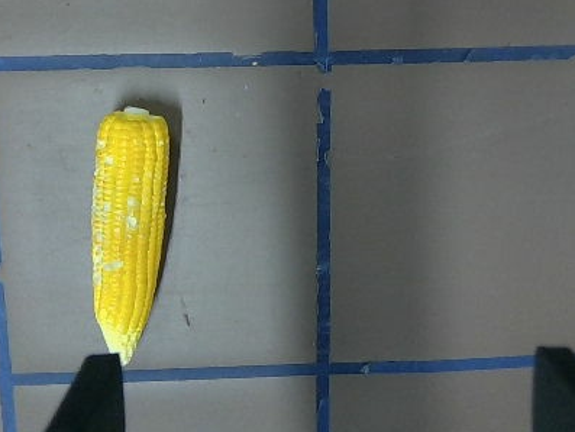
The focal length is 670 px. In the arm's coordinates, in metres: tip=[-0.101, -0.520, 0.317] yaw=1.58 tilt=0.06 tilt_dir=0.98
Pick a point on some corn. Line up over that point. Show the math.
Corn: pixel (132, 138)
Going straight down, the gripper lands at: (270, 141)
Gap right in the picture ≈ -0.089 m
Gap up in the picture ≈ 0.013 m
Picture right, in the arm's axes = (cos(yaw), sin(yaw)) = (cos(1.58), sin(1.58)) = (-0.009, 1.000)
Picture up, in the arm's axes = (-sin(yaw), cos(yaw)) = (-1.000, -0.009)
Move = gap right * picture right + gap up * picture up = -0.089 * (-0.009, 1.000) + 0.013 * (-1.000, -0.009) = (-0.012, -0.089) m
Target = tip + move = (-0.101, -0.520) + (-0.012, -0.089) = (-0.113, -0.609) m
Distance to move = sqrt((-0.012)^2 + (-0.089)^2) = 0.090 m
Lined up already (within 0.02 m)? 0.090 >= 0.02, so no
